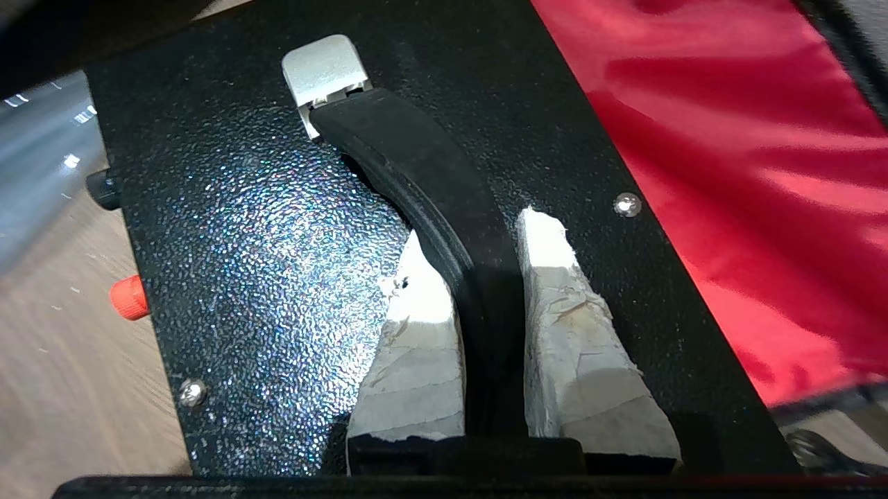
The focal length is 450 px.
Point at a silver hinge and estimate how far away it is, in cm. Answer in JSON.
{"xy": [322, 69], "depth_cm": 16.2}
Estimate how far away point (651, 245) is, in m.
0.152
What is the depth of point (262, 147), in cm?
16.1
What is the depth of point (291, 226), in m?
0.154
